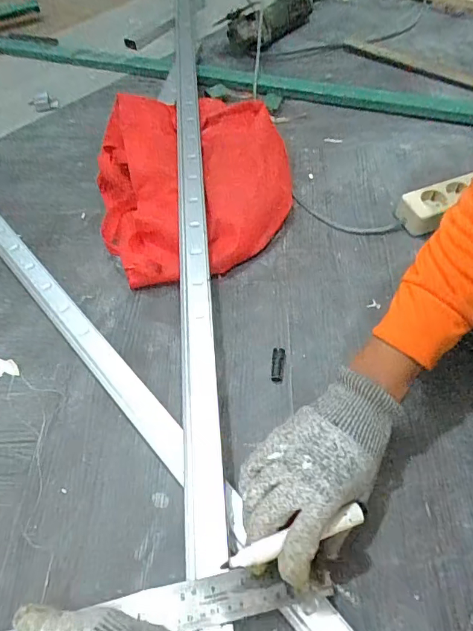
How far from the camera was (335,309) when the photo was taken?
2.006 feet

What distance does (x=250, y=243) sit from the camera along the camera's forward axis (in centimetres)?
65.2

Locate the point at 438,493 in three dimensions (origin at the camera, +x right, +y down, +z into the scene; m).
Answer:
(0.219, 0.193, 0.474)

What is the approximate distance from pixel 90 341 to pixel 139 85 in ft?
2.294

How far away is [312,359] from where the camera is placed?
1.877 ft

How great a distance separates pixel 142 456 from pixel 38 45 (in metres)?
0.987

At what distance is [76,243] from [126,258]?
135 mm

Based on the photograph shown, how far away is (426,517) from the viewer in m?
0.463

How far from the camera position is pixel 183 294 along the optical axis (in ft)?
1.856

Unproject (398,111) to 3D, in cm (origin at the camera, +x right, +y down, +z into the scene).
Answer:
(30.4, -38.2, 82.2)

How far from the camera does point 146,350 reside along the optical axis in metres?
0.587

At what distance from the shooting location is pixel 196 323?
0.531m

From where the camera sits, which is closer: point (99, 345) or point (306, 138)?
point (99, 345)

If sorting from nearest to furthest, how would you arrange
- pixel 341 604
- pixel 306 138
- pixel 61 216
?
pixel 341 604
pixel 61 216
pixel 306 138

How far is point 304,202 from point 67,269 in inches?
15.46

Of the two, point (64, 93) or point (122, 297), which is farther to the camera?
point (64, 93)

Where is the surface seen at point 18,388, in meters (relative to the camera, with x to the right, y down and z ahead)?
(-0.282, 0.095, 0.566)

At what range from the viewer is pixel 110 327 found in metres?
0.607

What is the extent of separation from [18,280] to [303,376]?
44.1 cm

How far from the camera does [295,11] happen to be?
105.0 centimetres

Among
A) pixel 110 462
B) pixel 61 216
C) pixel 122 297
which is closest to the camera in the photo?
pixel 110 462

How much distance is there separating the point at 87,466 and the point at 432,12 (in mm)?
1177

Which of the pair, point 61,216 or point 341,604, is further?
point 61,216
